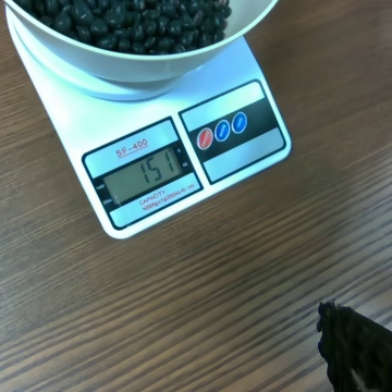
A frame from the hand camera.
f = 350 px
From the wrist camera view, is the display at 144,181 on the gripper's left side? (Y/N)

Y.

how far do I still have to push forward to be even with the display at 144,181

That'd be 14.9 cm.

